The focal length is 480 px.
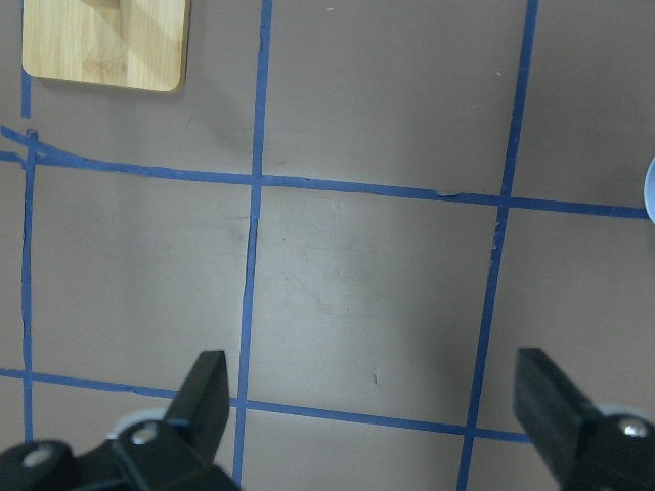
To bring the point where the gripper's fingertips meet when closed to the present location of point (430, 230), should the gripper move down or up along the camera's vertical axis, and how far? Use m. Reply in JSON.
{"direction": "up", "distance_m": 0.051}

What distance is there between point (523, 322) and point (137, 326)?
1.283ft

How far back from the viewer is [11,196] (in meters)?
0.487

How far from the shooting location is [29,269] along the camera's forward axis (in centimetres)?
49.8

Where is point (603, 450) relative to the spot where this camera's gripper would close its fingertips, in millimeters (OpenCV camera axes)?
(40, 1, -67)

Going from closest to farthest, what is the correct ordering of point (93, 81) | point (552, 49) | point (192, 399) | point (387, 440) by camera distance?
point (192, 399) < point (552, 49) < point (93, 81) < point (387, 440)

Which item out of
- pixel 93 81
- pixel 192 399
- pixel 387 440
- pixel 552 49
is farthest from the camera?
pixel 387 440

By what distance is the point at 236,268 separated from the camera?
18.93 inches

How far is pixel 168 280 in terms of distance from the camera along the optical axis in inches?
19.22

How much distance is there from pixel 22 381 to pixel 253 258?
0.969 ft

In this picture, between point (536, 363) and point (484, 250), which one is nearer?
point (536, 363)

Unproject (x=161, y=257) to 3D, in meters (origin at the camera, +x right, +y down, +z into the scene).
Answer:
(-0.177, 0.014, 0.485)

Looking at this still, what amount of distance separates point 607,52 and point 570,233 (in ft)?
0.538

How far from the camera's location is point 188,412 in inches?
4.33

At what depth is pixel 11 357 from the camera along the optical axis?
1.691 feet

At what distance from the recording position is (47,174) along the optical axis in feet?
1.577

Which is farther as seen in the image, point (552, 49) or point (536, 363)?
point (552, 49)

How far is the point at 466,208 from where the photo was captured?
0.454m

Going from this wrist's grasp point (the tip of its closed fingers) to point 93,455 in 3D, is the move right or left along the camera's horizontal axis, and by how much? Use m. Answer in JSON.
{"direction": "left", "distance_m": 0.063}

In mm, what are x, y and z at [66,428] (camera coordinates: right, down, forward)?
(-297, 203, 524)

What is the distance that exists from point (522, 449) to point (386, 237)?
0.851ft

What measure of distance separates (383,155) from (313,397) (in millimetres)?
255

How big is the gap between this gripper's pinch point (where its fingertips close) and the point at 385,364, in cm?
33.8

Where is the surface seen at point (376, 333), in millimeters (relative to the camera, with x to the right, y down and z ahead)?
(40, 90, 480)

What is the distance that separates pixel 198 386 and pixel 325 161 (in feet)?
1.171

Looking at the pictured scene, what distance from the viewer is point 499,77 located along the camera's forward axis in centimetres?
43.4

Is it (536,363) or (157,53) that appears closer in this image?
(536,363)
